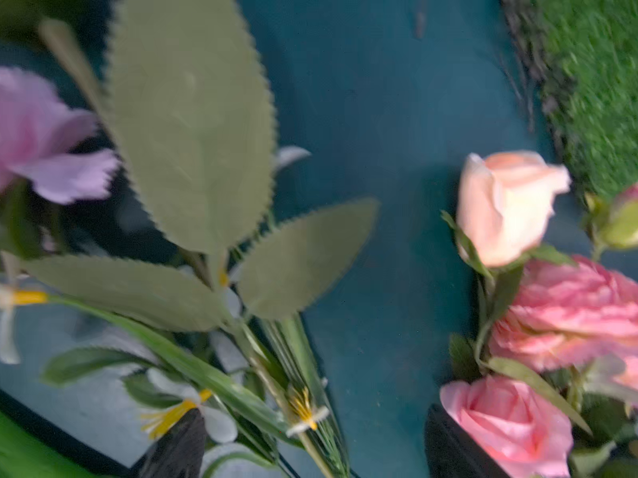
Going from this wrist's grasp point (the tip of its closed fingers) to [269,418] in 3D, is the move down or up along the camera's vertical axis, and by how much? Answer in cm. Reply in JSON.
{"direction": "down", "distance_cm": 2.3}

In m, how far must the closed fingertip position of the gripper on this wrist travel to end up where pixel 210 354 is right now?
0.054

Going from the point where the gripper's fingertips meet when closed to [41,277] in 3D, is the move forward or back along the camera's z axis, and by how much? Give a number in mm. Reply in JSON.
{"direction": "back", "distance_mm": 17}

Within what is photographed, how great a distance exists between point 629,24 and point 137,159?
0.290 metres

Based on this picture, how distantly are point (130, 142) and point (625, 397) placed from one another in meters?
0.240

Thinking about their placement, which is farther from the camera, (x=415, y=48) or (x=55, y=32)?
(x=415, y=48)

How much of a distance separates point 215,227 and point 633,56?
282 mm

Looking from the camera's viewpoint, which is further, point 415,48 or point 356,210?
point 415,48

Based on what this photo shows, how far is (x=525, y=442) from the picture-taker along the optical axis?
0.135 metres

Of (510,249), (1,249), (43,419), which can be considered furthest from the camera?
(510,249)

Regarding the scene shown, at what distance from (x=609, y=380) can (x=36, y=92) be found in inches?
10.13

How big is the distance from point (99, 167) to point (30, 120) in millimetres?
17

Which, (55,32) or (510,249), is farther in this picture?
(510,249)

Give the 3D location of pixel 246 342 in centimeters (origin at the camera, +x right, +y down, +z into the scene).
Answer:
(-3.1, 4.2, 11.1)

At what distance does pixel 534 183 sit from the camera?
0.406ft

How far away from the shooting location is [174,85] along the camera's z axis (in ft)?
0.218

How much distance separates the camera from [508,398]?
0.148 m

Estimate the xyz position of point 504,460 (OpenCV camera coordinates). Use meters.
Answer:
(0.096, 0.107, 0.132)

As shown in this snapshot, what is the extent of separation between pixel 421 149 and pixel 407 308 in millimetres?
85

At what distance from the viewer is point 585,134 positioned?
0.184 m

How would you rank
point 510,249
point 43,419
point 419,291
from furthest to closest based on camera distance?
point 419,291 > point 510,249 > point 43,419

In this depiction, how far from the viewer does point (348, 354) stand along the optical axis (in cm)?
14.8

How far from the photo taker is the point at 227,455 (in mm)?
124

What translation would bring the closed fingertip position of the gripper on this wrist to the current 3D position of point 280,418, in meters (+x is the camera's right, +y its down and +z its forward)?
(-0.017, 0.025, 0.033)

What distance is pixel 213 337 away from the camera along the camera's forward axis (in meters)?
0.117

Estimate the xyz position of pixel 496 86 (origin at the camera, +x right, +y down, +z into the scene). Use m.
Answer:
(0.104, -0.083, 0.166)

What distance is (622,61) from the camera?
7.33 inches
